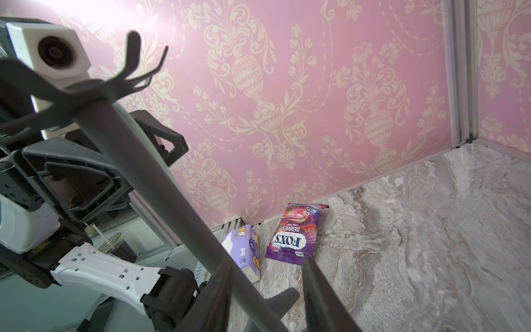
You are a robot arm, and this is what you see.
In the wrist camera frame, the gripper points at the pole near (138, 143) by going up.
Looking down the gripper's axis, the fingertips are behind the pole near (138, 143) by 3.3 cm.
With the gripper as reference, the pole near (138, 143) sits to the left.
